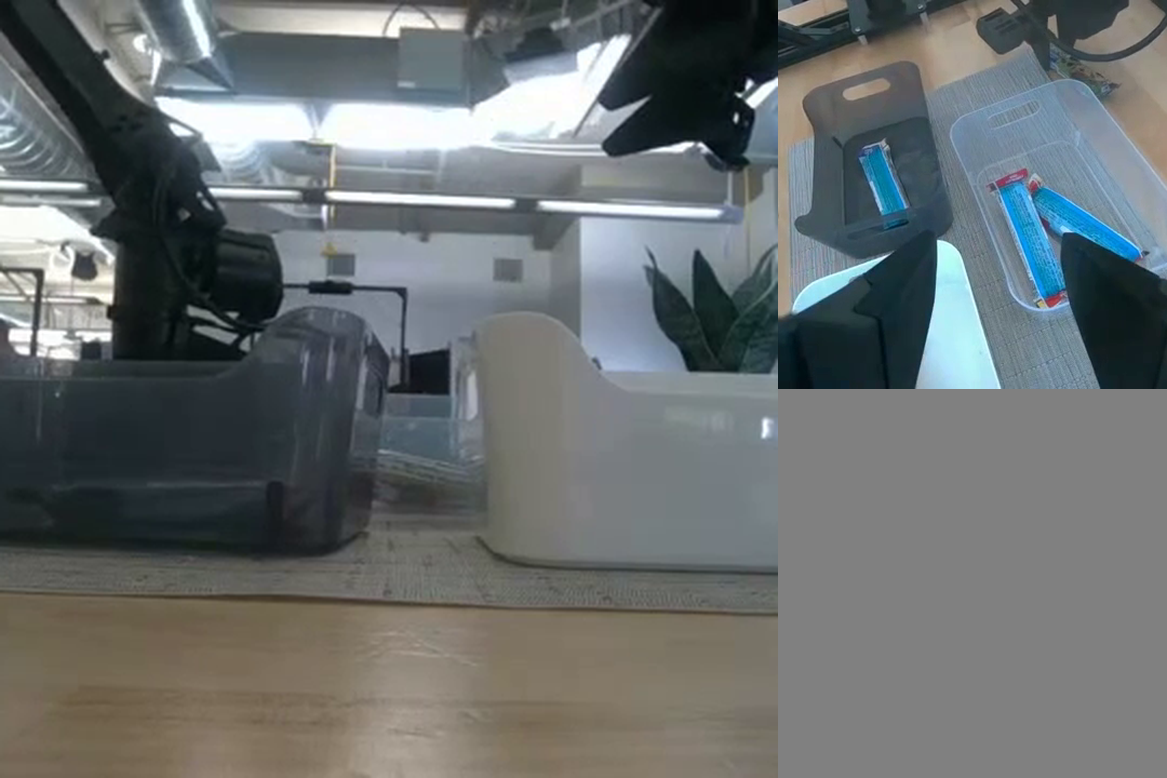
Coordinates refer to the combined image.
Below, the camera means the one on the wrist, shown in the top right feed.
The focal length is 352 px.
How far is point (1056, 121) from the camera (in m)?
0.39
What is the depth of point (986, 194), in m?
0.39
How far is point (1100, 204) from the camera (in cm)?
35.3
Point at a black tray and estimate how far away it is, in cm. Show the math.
Pixel: (831, 108)
Opposite edges: (813, 175), (935, 147)
Size in the image = sqrt((935 - 813)^2 + (175 - 147)^2) = 125 px
Actual size: about 14.3 cm
Depth = focal length * actual size / size in the image = 352 * 14.3 / 125 = 40.3 cm
